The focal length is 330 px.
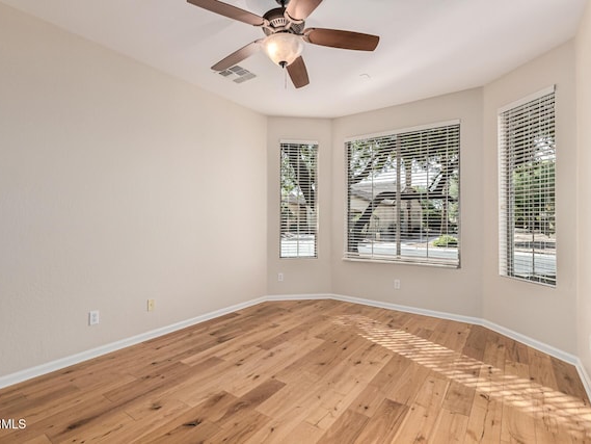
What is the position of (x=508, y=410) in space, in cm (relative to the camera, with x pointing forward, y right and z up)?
(220, 140, -124)

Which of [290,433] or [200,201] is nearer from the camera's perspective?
[290,433]

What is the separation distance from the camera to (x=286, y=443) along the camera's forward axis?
6.00 feet

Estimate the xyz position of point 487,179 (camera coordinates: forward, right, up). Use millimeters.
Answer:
(3826, 2204, 490)

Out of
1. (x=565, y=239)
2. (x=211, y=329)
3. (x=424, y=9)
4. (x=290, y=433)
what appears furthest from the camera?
(x=211, y=329)

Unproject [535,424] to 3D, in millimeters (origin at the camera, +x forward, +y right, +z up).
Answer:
(2054, 1470, -1243)

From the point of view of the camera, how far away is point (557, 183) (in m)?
3.00

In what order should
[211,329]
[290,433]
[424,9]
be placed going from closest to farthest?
[290,433]
[424,9]
[211,329]

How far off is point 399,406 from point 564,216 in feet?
7.27

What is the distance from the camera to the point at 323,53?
9.95 ft

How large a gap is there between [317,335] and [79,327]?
7.40 feet

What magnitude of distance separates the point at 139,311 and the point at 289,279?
89.3 inches

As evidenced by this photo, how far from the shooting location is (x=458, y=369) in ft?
9.09

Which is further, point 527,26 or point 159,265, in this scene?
point 159,265

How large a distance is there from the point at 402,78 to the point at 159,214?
3.01 meters

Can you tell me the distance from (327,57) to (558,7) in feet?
5.72

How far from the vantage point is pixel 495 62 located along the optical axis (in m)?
3.28

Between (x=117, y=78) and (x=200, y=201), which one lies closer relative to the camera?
(x=117, y=78)

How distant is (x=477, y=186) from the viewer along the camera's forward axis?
13.0 feet

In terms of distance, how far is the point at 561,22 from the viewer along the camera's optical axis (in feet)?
8.62

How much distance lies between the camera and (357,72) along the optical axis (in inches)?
135

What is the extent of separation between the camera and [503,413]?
2161mm

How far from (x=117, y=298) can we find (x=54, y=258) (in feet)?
2.26
